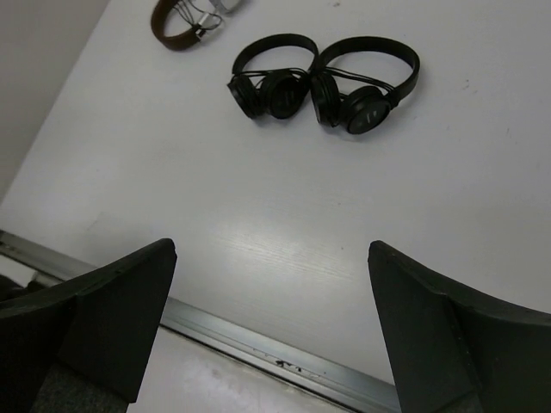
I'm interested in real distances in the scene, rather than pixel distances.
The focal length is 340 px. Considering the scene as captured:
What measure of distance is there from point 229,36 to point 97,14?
39.0 cm

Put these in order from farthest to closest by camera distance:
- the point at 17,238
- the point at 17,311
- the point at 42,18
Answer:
1. the point at 42,18
2. the point at 17,238
3. the point at 17,311

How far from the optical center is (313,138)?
511 millimetres

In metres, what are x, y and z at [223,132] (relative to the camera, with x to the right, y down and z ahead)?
(-0.100, -0.119, 0.566)

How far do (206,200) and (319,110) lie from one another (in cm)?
22.2

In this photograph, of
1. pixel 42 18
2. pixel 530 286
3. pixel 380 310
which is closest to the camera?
pixel 380 310

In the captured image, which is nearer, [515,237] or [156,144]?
[515,237]

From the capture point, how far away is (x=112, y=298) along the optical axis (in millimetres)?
96

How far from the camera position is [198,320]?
47.4 centimetres

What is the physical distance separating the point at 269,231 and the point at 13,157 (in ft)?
1.938

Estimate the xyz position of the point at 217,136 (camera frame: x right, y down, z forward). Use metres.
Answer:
(-0.111, -0.114, 0.568)

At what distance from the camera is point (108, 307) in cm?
9.4

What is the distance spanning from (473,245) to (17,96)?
2.809 ft

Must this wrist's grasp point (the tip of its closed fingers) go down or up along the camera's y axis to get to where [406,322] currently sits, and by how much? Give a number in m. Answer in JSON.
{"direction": "down", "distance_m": 0.017}

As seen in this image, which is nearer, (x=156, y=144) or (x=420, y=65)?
(x=420, y=65)

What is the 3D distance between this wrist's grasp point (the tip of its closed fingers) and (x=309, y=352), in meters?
0.316

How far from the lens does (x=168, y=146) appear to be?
1.948 feet

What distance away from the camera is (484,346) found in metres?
0.063

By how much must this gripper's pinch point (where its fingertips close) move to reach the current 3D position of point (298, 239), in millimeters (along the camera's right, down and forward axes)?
(27, 30, 318)

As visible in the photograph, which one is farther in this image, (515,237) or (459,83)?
(459,83)

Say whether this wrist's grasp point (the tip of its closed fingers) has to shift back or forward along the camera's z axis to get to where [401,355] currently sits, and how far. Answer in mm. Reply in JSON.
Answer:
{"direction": "back", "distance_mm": 41}

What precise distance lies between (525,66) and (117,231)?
0.659 metres

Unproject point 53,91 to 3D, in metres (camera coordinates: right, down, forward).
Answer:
(-0.504, -0.247, 0.734)

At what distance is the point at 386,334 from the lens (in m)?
0.125

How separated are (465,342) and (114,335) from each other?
0.092 metres

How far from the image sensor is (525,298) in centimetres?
36.6

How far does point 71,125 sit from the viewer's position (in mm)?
694
